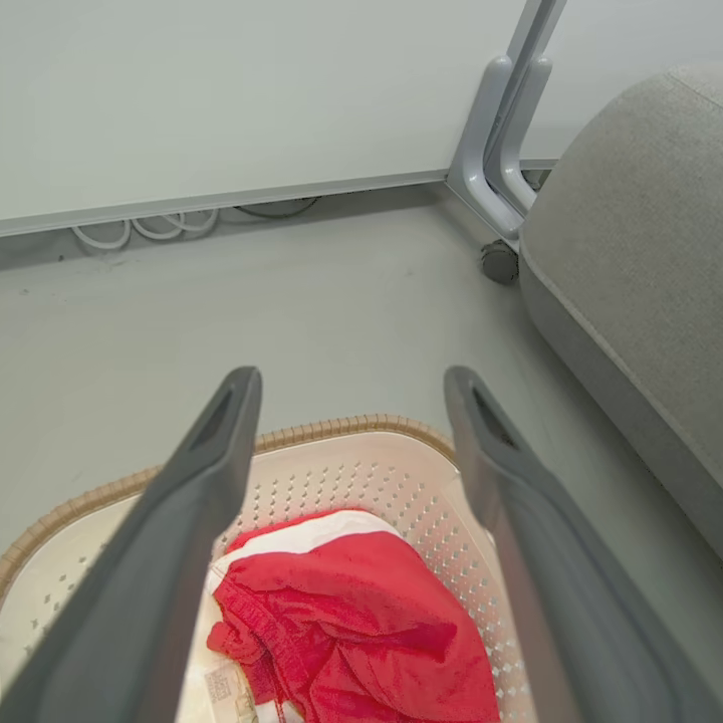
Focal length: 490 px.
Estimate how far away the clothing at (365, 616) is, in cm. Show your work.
Physical size ~ 16.7 cm
Edges: (223, 616), (468, 616)
Size in pixels = 468 - 223 = 245 px
Distance from the camera = focal length * physical size / size in pixels = 490 * 16.7 / 245 = 33.4 cm
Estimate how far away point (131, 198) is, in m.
0.540
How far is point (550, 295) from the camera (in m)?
0.544
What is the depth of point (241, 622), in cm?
33.5
